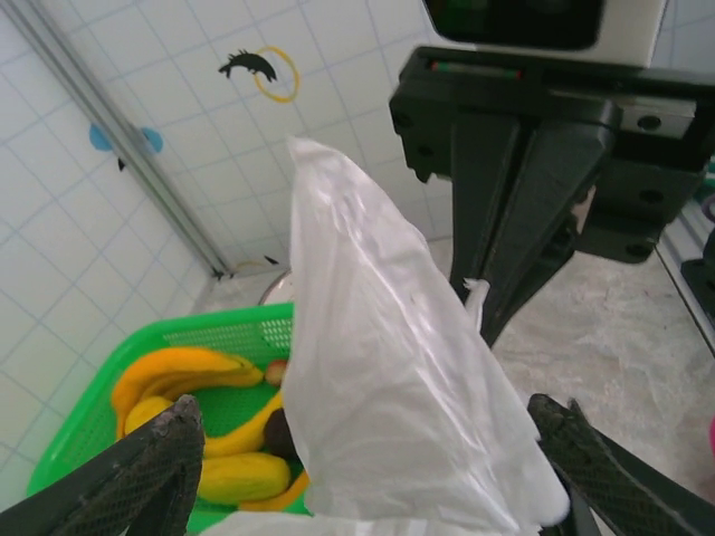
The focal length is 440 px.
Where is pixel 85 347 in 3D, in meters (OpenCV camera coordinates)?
(-0.384, 0.110, 0.616)

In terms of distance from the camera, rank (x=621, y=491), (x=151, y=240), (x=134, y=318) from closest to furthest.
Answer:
(x=621, y=491) < (x=134, y=318) < (x=151, y=240)

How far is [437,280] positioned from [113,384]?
2.033ft

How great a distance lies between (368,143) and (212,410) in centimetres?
45.5

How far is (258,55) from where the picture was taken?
24.32 inches

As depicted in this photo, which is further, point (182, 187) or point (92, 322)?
point (182, 187)

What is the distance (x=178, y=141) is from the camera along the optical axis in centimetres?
72.7

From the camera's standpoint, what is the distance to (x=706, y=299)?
461mm

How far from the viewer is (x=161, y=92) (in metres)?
0.672

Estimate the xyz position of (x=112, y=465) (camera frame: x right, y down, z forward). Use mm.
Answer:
(-37, 30, 66)

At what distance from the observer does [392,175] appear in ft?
2.373

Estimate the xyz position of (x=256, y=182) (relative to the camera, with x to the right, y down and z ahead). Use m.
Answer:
(-0.175, -0.153, 0.766)

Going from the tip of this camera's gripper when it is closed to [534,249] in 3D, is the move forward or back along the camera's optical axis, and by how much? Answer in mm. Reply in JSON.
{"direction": "forward", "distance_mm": 28}

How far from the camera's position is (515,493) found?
84 millimetres

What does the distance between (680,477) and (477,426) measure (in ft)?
1.302

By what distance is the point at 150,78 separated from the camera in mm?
659

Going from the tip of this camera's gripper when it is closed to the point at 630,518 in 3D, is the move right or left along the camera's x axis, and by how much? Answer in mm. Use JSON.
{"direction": "right", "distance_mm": 36}

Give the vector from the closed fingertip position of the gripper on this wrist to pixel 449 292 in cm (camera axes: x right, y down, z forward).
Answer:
(2.0, -2.8, 0.4)

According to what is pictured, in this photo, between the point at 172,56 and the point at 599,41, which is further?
the point at 172,56

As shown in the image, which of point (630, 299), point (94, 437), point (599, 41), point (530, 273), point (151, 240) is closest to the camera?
point (599, 41)

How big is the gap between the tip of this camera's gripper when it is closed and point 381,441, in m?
0.006

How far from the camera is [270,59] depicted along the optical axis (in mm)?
619

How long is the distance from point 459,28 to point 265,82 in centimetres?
58.9

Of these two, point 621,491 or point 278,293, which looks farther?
point 278,293

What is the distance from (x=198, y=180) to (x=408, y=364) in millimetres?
768

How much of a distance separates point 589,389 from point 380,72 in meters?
0.480

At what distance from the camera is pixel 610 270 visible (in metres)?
0.539
